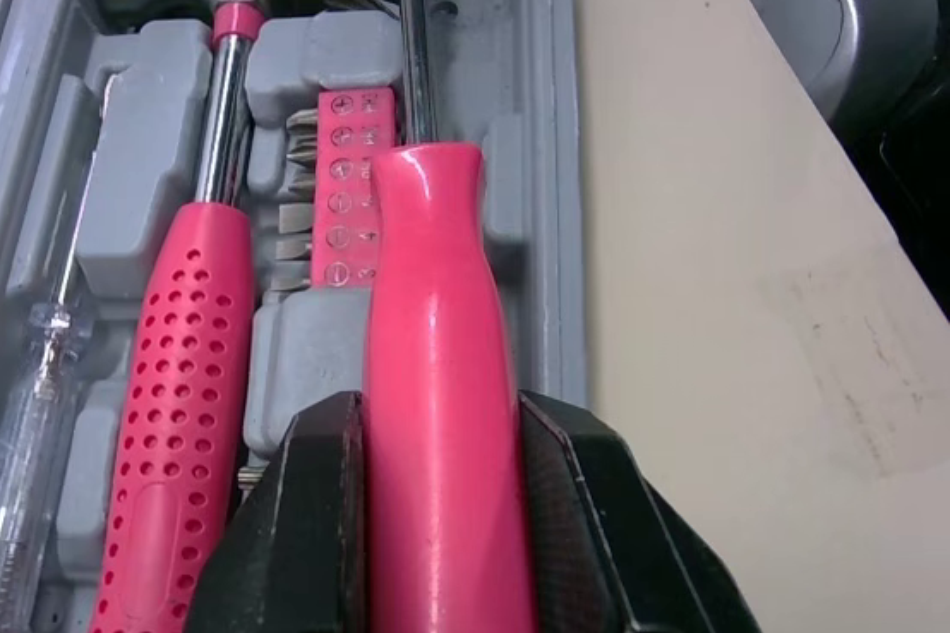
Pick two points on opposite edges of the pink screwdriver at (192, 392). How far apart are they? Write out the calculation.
Physical span ≈ 1.9 cm
Endpoints: (129, 381), (241, 402)
Apparent span = sqrt((241 - 129)^2 + (402 - 381)^2) = 114 px
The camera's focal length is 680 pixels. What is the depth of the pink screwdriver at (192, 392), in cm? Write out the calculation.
Distance = focal length * physical span / apparent span = 680 * 1.9 / 114 = 11.3 cm
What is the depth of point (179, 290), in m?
0.117
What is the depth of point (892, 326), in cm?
12.8
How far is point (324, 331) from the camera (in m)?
0.112
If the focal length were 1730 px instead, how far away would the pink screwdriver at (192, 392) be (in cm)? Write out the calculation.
Distance = focal length * physical span / apparent span = 1730 * 1.9 / 114 = 28.8 cm
